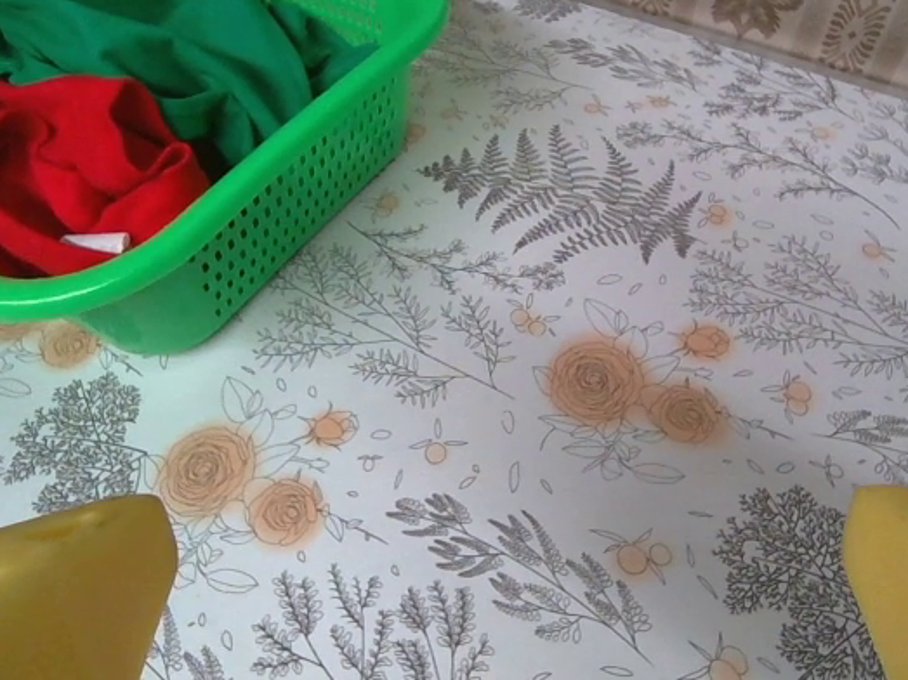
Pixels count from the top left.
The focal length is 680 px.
Am I to the right of the green cloth at pixel (120, 23), meaning I should slide left? Answer yes or no.
=> Yes
What is the vertical displacement of the green cloth at pixel (120, 23) from the gripper axis in the end effector's frame?
=> 1.7 in up
